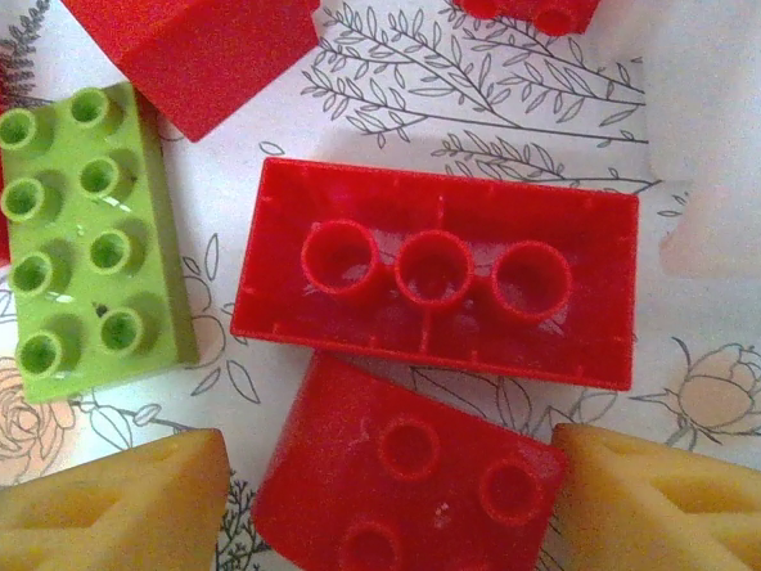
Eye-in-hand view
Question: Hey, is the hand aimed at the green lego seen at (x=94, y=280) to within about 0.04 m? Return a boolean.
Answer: false

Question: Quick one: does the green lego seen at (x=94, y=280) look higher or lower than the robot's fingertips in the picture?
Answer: higher

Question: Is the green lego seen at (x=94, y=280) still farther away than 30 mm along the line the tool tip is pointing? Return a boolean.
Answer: false

